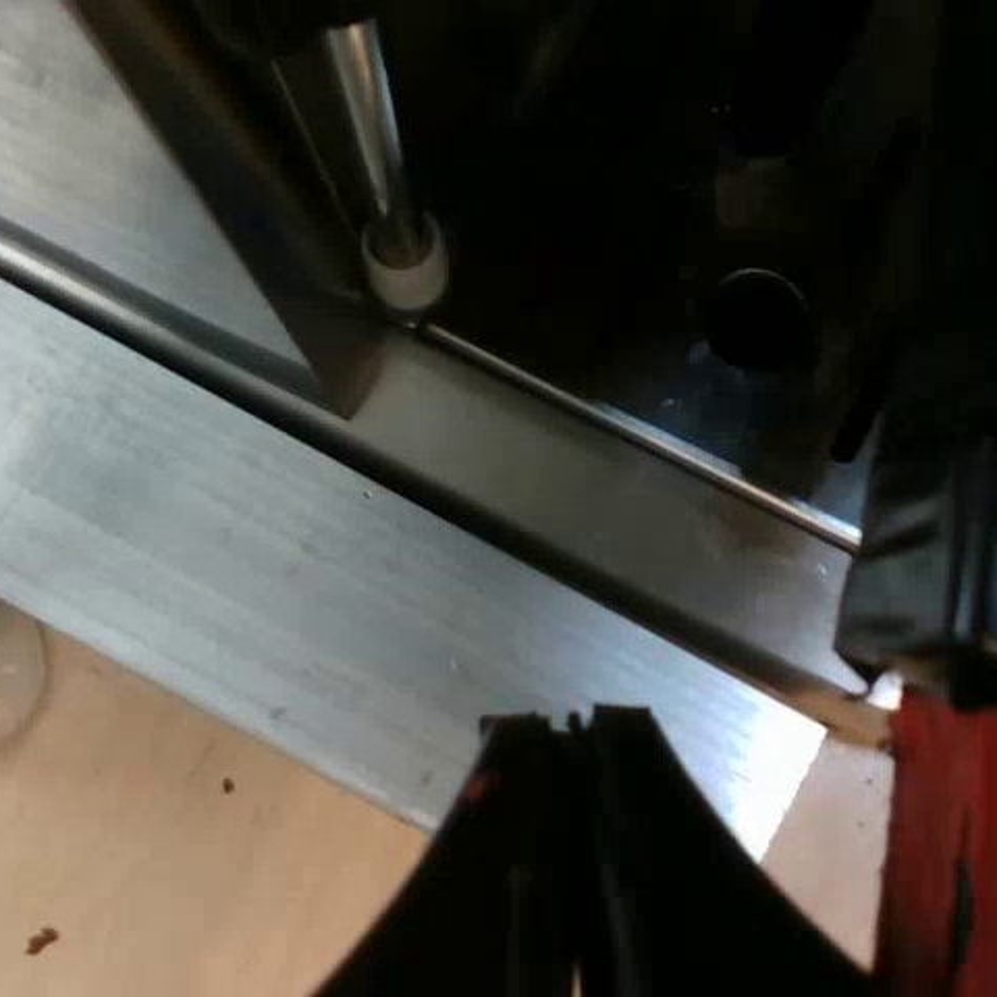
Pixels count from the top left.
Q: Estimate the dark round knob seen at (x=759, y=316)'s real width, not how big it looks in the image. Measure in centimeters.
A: 2.0 centimeters
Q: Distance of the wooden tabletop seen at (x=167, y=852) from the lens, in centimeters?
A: 26.4 centimeters
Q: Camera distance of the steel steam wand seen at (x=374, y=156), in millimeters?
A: 156 millimeters
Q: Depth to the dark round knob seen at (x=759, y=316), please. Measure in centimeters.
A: 22.6 centimeters
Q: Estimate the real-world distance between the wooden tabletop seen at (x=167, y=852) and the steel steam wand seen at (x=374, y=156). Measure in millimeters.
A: 166 millimeters
